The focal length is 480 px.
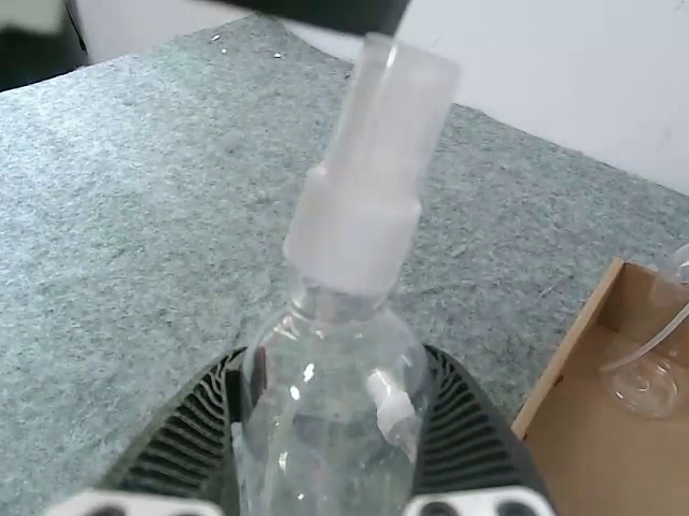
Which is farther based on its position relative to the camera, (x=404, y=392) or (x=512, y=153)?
(x=512, y=153)

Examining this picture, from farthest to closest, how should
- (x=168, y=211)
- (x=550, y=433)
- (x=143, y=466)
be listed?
(x=168, y=211), (x=550, y=433), (x=143, y=466)

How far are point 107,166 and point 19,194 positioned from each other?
0.07m

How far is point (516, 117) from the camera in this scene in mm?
530

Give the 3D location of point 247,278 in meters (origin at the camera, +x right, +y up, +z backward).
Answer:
(-0.076, -0.014, -0.346)

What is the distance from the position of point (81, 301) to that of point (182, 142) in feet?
0.63

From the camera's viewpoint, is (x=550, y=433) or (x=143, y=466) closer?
(x=143, y=466)

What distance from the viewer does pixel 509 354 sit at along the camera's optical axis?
0.32m

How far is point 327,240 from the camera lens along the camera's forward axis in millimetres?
94

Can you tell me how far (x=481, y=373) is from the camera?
1.025 ft

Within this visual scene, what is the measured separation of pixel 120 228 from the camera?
37.4 cm

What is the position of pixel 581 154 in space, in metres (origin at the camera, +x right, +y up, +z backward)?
(0.229, 0.105, -0.490)

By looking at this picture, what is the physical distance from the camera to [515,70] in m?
0.51

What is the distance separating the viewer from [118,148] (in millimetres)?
445

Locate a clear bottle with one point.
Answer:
[323, 424]

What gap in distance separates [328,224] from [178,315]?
0.825 feet

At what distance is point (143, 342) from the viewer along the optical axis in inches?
11.78

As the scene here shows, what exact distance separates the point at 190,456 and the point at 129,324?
0.24 meters
